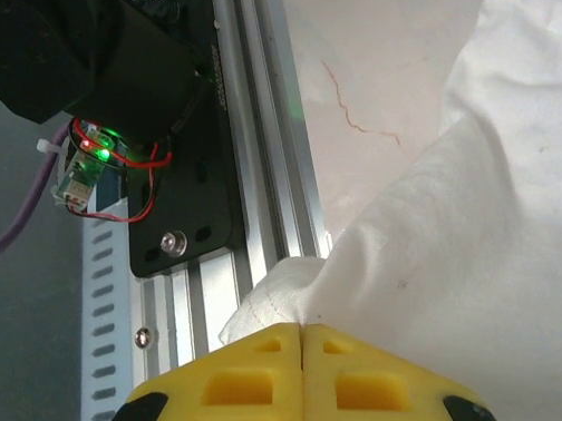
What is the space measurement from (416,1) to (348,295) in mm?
146

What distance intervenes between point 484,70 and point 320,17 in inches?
3.75

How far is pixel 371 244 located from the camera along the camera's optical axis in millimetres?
131

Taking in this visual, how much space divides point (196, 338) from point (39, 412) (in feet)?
0.395

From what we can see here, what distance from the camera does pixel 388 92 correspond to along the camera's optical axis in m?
0.189

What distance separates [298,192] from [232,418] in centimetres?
14.8

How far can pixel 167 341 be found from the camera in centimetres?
22.2

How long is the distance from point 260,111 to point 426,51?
0.090 meters

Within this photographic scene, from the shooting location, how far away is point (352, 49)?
205mm

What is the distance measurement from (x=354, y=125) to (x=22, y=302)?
0.245 metres

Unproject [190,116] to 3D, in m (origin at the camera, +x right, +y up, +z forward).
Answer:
(-0.049, 0.052, 0.239)

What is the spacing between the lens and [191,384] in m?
0.068

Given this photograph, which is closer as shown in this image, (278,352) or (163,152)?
(278,352)

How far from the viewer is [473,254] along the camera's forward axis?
144 millimetres

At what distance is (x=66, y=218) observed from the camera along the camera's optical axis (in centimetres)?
29.5

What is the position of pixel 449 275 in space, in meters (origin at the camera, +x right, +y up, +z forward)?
(0.055, -0.021, 0.142)

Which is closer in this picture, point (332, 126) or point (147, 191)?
point (332, 126)

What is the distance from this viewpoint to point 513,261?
0.466 ft

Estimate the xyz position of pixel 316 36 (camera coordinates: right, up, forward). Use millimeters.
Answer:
(18, 89, 219)

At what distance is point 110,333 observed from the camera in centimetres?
24.4

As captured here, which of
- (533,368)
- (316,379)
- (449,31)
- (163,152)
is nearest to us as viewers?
(316,379)

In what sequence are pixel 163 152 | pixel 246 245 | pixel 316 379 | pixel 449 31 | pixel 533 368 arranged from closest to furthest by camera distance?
pixel 316 379, pixel 533 368, pixel 449 31, pixel 246 245, pixel 163 152

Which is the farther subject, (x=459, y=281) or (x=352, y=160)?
(x=352, y=160)
